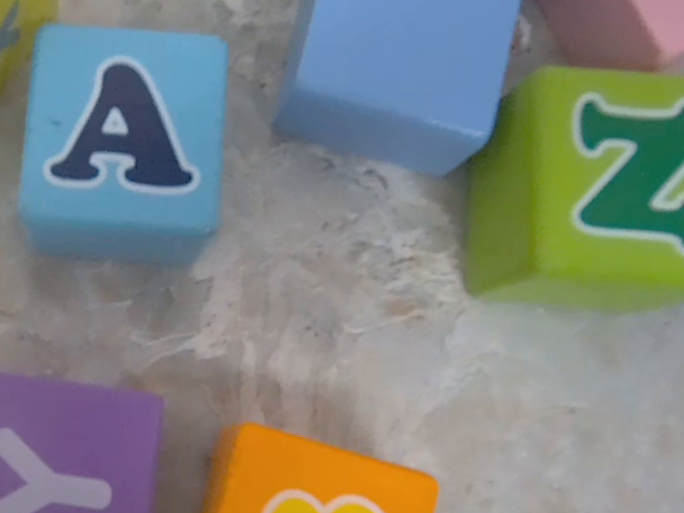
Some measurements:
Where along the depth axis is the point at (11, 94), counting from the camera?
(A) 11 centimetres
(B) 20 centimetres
(A) 11 centimetres
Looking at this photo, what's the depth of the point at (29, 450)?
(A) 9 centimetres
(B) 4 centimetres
(A) 9 centimetres
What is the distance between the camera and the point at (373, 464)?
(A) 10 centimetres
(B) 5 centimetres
(A) 10 centimetres
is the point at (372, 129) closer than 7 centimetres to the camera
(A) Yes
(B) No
(B) No
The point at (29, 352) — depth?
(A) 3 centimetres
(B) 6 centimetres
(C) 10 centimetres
(C) 10 centimetres
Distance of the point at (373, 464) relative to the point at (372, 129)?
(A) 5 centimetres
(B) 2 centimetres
(A) 5 centimetres
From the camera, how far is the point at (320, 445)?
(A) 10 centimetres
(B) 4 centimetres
(A) 10 centimetres
